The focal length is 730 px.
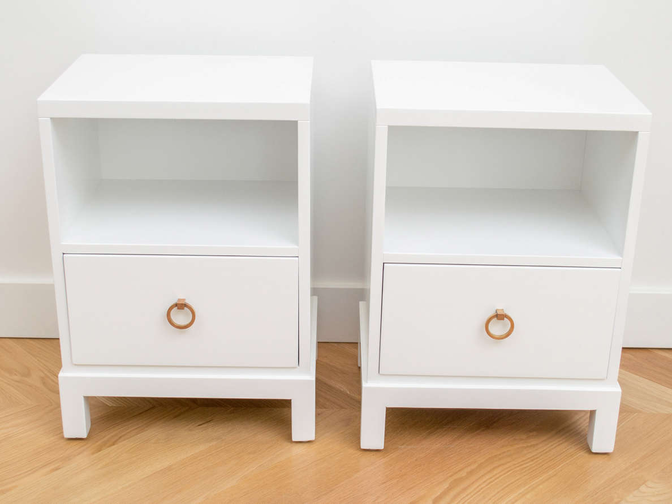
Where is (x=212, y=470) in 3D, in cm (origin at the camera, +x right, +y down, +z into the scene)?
(-19, 33, 111)

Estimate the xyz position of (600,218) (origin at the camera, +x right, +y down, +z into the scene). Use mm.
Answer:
(433, -55, 1190)

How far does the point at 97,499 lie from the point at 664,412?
3.11 ft

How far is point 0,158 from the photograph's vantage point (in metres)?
1.40

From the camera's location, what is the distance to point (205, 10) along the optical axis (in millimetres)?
1307

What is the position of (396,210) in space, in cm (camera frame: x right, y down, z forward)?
(10, -7, 124)

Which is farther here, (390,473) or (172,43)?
(172,43)

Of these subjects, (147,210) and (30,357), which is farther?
(30,357)

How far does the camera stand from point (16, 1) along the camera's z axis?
131cm

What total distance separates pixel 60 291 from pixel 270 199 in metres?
0.38

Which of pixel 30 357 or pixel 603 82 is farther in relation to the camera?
pixel 30 357

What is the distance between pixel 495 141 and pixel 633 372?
52 centimetres

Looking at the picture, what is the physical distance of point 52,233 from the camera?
107 cm

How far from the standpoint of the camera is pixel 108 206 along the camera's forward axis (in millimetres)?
1210

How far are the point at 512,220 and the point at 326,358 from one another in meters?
0.48

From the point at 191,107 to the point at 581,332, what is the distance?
660 millimetres

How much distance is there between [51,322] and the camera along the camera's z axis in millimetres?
1496

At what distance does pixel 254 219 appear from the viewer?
118cm

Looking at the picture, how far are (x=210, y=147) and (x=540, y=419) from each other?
0.77 metres

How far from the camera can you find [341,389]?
134 cm

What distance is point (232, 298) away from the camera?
3.61 ft
